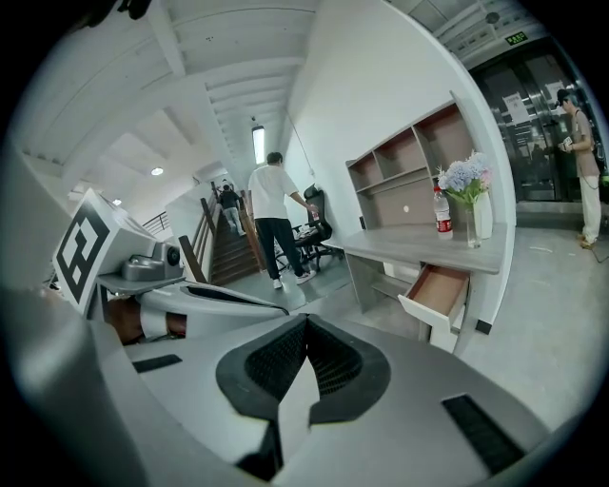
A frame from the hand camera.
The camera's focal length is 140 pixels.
Please determine whether pixel [232, 154] is closer to the camera than pixel [284, 124].
(A) No
(B) Yes
(A) No
What is the distance between the camera and pixel [426, 219]?
(A) 6.4 feet
(B) 2.4 feet
(C) 1.5 feet
(D) 3.9 feet
(B) 2.4 feet
Estimate depth: pixel [264, 145].
(A) 2.8 feet
(B) 7.2 feet
(C) 4.5 feet
(B) 7.2 feet
Say how far pixel [232, 154] is from pixel [426, 219].
(A) 6.2 feet
(B) 3.5 feet
(C) 11.0 feet
(D) 2.0 feet
(C) 11.0 feet
Tell me how far into the scene pixel [408, 167] sits, measured from the camera.
(A) 1.6 feet
(B) 2.3 feet
(B) 2.3 feet
Measure the straight-line distance from pixel [284, 265] to pixel [343, 155].
(A) 6.4 feet
(B) 11.8 feet
(A) 6.4 feet
